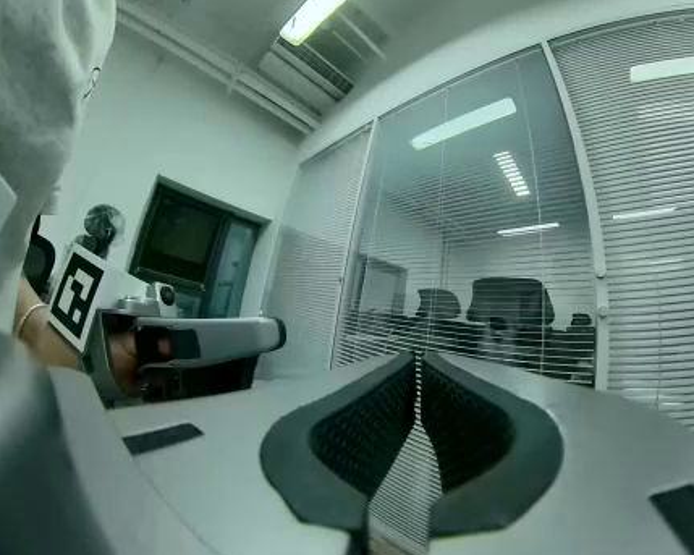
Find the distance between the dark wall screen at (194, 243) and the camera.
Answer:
2316 mm, roughly.
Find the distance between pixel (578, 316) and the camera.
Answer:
466 mm, roughly.
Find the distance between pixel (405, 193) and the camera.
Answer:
1060 mm, roughly.
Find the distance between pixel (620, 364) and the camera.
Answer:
352 mm, roughly.
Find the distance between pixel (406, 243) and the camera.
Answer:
1001 mm, roughly.
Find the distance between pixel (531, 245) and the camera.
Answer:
590 mm, roughly.
